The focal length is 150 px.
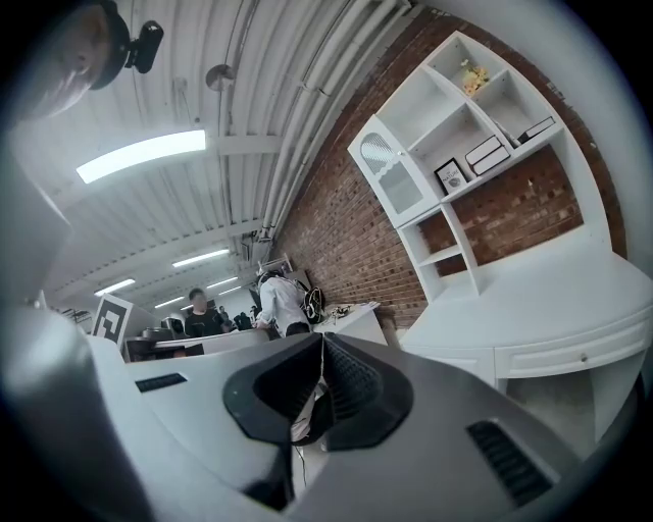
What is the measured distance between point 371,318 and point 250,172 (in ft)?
7.86

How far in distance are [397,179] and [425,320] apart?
75.3 cm

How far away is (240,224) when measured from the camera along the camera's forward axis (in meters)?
2.91

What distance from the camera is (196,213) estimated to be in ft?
6.71

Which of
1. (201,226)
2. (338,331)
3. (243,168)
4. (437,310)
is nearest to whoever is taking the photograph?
(437,310)

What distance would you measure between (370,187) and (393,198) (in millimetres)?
523

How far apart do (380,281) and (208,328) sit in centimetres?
210.1

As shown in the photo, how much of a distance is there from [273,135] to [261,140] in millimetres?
185

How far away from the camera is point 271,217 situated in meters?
2.60

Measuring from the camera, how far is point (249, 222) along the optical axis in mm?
3008

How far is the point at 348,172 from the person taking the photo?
4.558 ft

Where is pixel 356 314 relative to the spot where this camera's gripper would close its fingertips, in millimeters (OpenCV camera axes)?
(275, 462, 1236)

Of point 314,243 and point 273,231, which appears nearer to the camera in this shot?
point 314,243

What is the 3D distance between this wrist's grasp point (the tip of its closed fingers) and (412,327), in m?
0.76

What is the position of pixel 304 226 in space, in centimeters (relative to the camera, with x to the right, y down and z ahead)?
(-35.8, -49.7, 240.0)

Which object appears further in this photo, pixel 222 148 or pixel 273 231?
pixel 273 231

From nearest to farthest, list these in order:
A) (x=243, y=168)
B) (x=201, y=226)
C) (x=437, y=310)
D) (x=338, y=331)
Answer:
(x=437, y=310) → (x=338, y=331) → (x=243, y=168) → (x=201, y=226)

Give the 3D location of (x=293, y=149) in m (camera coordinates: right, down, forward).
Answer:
(-0.382, -1.232, 1.511)

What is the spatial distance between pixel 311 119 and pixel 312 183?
0.81 meters

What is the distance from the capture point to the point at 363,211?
1.40 m

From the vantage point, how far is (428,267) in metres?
0.87

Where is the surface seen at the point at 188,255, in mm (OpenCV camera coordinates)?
(-2770, -53, 2461)

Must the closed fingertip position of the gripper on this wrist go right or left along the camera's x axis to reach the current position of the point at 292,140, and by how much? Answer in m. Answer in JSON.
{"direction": "left", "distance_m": 0.335}

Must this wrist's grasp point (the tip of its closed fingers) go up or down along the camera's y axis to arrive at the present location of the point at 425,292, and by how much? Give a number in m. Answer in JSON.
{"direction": "down", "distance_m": 0.148}

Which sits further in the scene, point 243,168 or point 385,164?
point 243,168

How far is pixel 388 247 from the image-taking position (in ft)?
4.25

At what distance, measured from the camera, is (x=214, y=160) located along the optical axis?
1.44m
